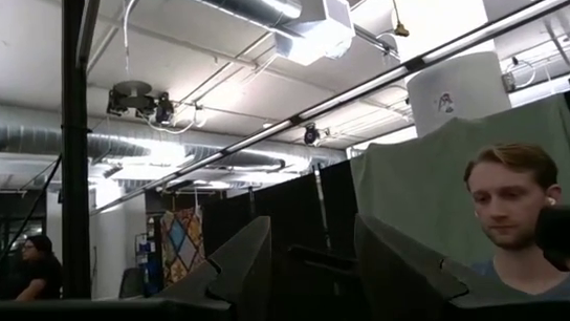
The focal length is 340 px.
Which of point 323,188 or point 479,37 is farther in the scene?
point 323,188

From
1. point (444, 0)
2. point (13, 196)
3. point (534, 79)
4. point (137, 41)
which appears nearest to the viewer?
point (444, 0)

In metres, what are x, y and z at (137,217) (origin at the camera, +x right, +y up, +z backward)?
(-2.245, -0.870, -5.090)

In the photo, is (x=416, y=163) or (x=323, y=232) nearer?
(x=416, y=163)

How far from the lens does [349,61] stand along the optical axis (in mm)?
3818

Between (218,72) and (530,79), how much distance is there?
341.8 cm

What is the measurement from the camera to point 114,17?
9.157ft

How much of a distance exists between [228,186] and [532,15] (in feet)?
14.672

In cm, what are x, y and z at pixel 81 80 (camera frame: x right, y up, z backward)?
(-40.0, 15.7, -65.4)

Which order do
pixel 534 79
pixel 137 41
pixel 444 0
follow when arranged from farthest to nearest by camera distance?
pixel 534 79 → pixel 137 41 → pixel 444 0

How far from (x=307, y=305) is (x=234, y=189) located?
10.153 ft

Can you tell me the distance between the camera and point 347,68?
3972 millimetres

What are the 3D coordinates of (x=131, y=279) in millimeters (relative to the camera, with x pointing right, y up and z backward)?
(-2033, -1574, -4394)

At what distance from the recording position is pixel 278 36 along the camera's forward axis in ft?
8.441

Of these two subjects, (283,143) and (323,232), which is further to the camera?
(283,143)

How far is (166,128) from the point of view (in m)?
4.463

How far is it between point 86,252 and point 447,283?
0.672m

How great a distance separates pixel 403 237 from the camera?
0.281 ft

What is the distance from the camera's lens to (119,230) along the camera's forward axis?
489.9 centimetres

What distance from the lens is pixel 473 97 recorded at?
230.4 cm

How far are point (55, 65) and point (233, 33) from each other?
1737 millimetres

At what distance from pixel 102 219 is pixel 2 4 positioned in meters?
3.141

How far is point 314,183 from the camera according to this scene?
277.9 cm
